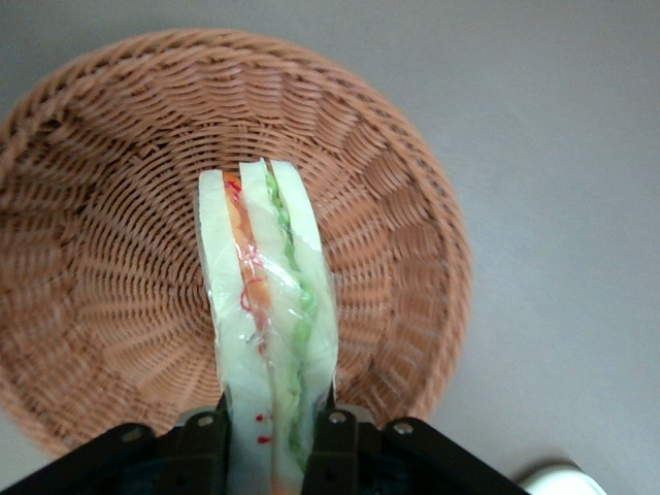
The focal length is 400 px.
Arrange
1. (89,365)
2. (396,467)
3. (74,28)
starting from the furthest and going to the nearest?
(89,365)
(74,28)
(396,467)

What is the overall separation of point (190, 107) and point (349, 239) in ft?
0.415

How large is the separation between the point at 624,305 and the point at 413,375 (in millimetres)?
179

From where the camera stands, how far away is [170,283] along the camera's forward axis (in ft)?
0.881

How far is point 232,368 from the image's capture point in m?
0.127

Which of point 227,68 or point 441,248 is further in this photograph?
point 441,248

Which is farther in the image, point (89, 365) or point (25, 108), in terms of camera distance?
point (89, 365)

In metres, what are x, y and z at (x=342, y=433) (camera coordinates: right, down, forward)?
(0.003, 0.048, 0.107)

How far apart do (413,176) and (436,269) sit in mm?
58

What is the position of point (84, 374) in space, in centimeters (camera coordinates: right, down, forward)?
(-16.9, 8.3, 27.0)

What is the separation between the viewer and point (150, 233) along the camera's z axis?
0.259 meters

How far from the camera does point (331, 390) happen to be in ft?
0.442

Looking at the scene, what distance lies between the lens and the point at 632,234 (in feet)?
0.948

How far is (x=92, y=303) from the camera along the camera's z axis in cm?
27.0

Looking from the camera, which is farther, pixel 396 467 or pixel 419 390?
pixel 419 390

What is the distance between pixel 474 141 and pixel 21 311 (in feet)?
1.012

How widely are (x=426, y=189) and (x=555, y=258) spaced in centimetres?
13.7

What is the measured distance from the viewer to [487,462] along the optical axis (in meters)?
0.329

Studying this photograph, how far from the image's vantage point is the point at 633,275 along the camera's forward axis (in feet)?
0.973

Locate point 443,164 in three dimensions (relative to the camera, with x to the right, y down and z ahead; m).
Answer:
(0.076, -0.060, 0.272)

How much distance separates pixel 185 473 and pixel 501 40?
0.942ft

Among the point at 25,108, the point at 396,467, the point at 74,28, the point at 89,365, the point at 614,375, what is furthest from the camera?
the point at 614,375

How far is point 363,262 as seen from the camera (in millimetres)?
271
